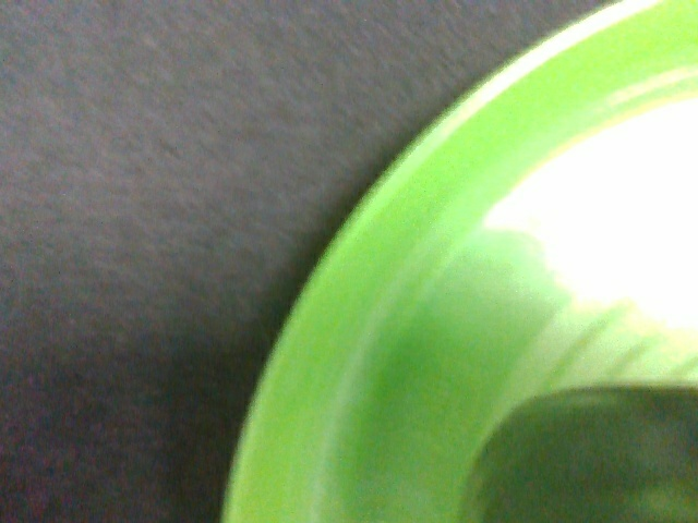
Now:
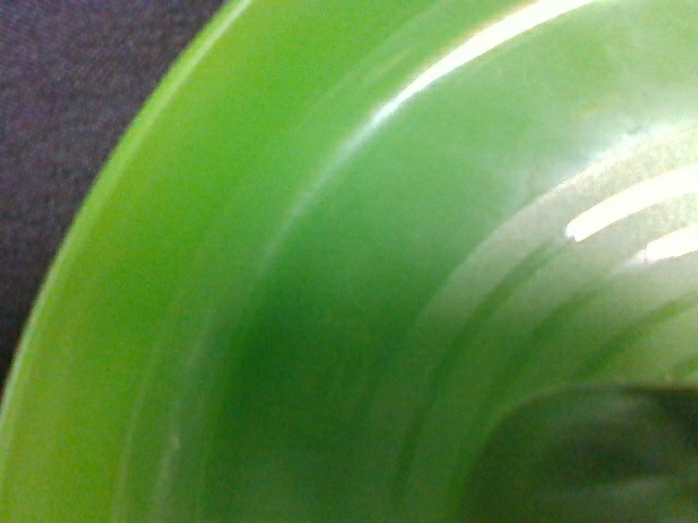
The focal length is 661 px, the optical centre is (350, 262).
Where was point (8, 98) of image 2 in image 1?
[204, 200]
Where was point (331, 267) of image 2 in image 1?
[451, 324]
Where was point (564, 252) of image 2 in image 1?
[630, 310]
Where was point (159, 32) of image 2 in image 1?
[318, 148]
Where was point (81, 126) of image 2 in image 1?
[259, 220]
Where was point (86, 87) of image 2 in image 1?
[263, 191]
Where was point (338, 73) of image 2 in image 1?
[462, 184]
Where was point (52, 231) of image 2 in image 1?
[239, 299]
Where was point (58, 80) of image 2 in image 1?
[242, 185]
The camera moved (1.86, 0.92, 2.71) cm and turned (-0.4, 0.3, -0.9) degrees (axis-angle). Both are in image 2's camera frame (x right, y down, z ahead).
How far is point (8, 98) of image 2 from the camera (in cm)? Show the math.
In image 1: (204, 200)
Lens distortion: small
Without the rotation = (204, 200) rotated by (0.4, -0.3, 0.9) degrees = (201, 193)
Parallax in x = 201 − 8 = 193 px
Pixels from centre = 201 − 350 = -149 px
Depth = (focal length × move right − pixels from centre × move ahead) ÷ parallax = (661 × 1.86 − (-149) × 2.71) ÷ 193 = (1229.46 − (-403.79)) ÷ 193 = 1633.25 ÷ 193 = 8.5 cm
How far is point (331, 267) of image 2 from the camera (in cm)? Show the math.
In image 1: (451, 324)
Lens distortion: small
Without the rotation = (451, 324) rotated by (0.4, -0.3, 0.9) degrees = (446, 321)
Parallax in x = 446 − 331 = 115 px
Pixels from centre = 446 − 350 = 96 px
Depth = (focal length × move right − pixels from centre × move ahead) ÷ parallax = (661 × 1.86 − 96 × 2.71) ÷ 115 = (1229.46 − 260.16) ÷ 115 = 969.3 ÷ 115 = 8.4 cm
